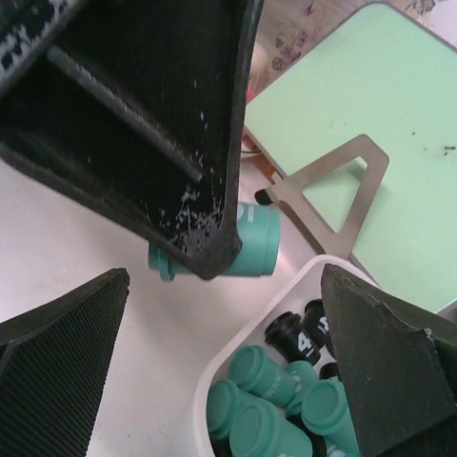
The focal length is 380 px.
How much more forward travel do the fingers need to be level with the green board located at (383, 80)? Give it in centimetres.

about 33.3 centimeters

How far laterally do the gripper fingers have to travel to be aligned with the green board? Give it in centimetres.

right 19.2 centimeters

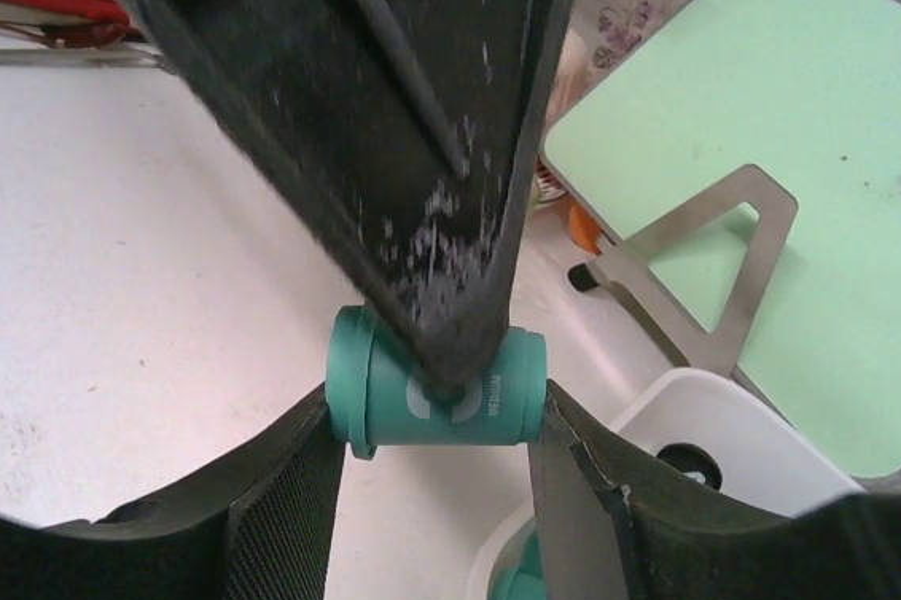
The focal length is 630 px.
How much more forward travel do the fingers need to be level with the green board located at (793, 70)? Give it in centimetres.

about 32.1 centimeters

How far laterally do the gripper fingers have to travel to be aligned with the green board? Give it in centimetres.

right 25.0 centimeters

